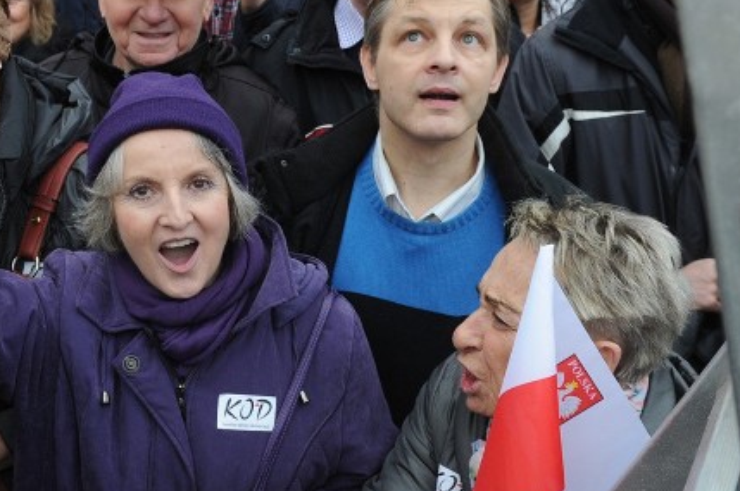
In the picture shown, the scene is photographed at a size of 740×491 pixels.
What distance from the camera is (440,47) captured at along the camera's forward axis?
308cm

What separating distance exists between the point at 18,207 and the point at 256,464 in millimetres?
956

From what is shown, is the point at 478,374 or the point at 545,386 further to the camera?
the point at 478,374

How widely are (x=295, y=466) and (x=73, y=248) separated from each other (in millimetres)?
851

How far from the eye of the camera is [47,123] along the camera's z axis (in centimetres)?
297

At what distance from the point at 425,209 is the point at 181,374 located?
3.09 feet

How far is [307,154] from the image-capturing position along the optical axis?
320 cm

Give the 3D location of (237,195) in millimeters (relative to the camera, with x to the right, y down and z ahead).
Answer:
(-301, -114, 2637)

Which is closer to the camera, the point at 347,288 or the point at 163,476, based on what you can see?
the point at 163,476

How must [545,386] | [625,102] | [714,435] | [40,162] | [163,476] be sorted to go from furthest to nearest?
[625,102], [40,162], [163,476], [545,386], [714,435]

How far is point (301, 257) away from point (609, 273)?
2.56 ft

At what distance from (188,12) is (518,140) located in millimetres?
1120

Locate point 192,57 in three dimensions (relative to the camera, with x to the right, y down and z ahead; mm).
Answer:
(-564, -597, 3684)

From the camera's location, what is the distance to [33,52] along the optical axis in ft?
14.2

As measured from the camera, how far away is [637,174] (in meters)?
3.46

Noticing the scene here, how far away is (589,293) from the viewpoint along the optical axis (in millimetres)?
2352

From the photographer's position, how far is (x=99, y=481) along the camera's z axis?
2373mm

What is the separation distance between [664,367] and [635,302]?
0.24 meters

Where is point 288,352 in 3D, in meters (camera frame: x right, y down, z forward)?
(-0.18, 0.23, 2.55)

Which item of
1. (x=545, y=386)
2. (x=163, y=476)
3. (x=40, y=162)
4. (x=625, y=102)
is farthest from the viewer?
(x=625, y=102)

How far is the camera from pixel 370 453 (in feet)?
8.58

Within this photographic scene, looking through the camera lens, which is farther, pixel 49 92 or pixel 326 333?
pixel 49 92

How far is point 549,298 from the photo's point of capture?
5.50 ft
